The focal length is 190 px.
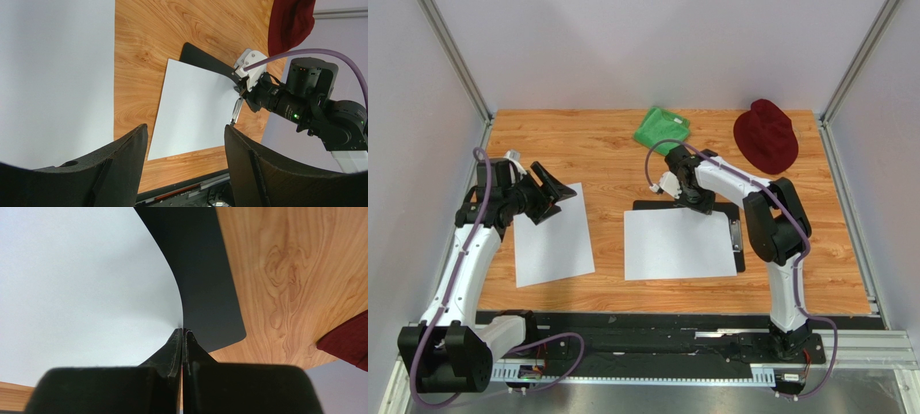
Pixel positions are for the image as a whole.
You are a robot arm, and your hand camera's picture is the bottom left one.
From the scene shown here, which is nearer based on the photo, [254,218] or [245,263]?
[254,218]

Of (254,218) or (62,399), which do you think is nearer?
(62,399)

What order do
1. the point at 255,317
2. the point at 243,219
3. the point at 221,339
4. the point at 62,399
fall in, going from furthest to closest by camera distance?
the point at 221,339
the point at 255,317
the point at 243,219
the point at 62,399

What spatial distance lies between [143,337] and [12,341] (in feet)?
0.32

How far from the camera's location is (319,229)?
118mm

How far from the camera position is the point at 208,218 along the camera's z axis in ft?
0.32

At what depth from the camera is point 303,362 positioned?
377 mm

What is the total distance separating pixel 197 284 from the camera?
0.448 feet

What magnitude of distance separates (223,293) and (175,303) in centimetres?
4.1

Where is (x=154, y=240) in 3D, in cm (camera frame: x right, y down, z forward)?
(-1.5, -3.7, 9.9)

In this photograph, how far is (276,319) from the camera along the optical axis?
20.4 cm

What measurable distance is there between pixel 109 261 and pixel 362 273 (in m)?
0.22

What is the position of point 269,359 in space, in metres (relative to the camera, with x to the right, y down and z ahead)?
(0.151, 0.084, 0.315)

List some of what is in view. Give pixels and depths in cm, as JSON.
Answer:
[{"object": "folder", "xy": [203, 271], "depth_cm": 12.8}, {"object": "sheet", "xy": [86, 284], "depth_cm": 11.3}]

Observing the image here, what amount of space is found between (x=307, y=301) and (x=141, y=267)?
17.1 centimetres

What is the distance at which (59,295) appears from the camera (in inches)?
4.55

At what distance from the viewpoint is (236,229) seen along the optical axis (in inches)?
4.22

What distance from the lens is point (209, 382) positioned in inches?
1.26
